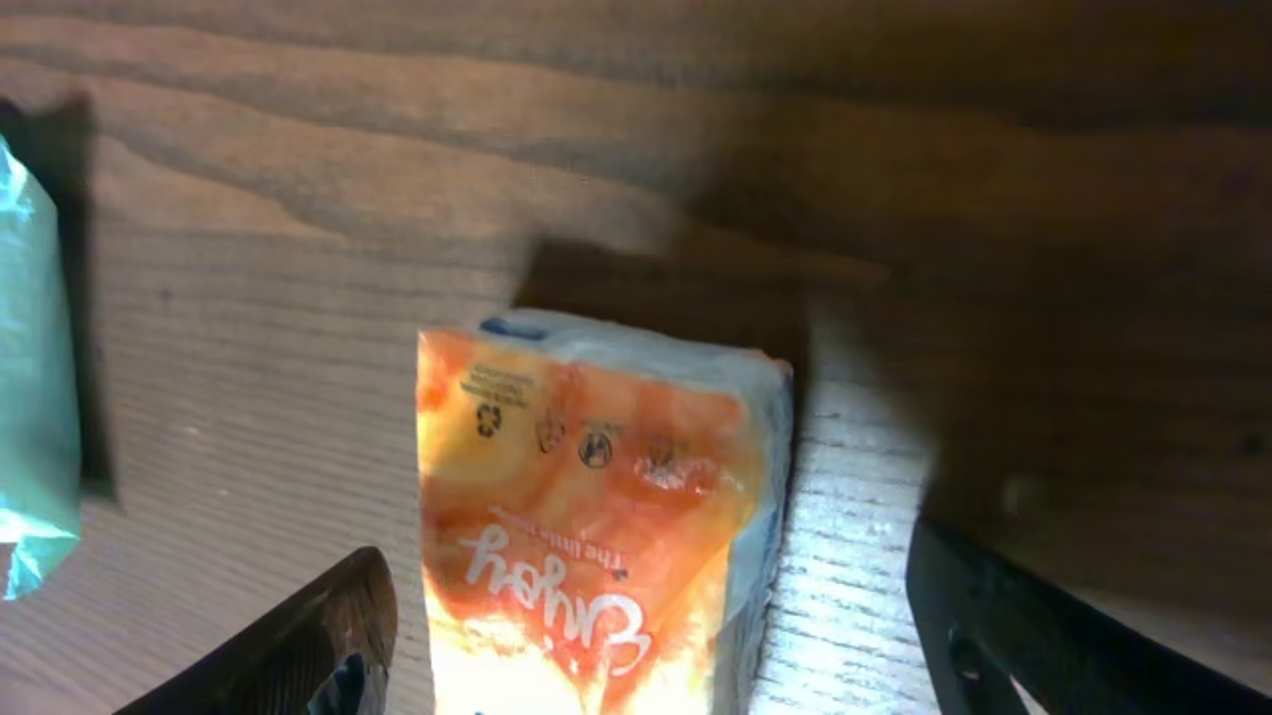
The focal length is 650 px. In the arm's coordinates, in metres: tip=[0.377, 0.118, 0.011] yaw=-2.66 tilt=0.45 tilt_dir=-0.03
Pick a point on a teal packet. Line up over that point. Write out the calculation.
Teal packet: pixel (36, 364)
Spot straight below the gripper: (629, 591)
Offset right in the picture ≈ -0.168 m
Offset up in the picture ≈ 0.016 m
Picture right, in the arm's axes = (cos(yaw), sin(yaw)) = (cos(-2.66), sin(-2.66)) = (-0.886, -0.463)
Picture up, in the arm's axes = (-sin(yaw), cos(yaw)) = (0.463, -0.886)
Move = offset right × picture right + offset up × picture up = -0.168 × (-0.886, -0.463) + 0.016 × (0.463, -0.886) = (0.156, 0.064) m
New position = tip + move = (0.377, 0.118) + (0.156, 0.064) = (0.533, 0.182) m
Length of the move = √(0.156² + 0.064²) = 0.169 m
Lined up before the move (within 0.02 m)? 0.169 ≥ 0.02, so no
